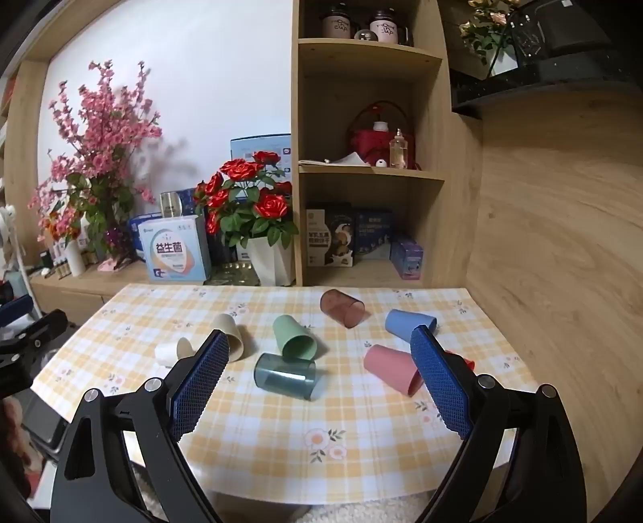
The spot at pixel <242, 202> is 11 inches above the tabletop.
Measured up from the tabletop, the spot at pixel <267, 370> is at 2 inches.
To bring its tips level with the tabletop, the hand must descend 11 inches.
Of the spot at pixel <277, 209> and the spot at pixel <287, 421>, the spot at pixel <287, 421> is lower.
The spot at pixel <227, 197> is 11 inches above the tabletop.
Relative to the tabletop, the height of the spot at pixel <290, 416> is 0 inches.
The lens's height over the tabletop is 14 inches.
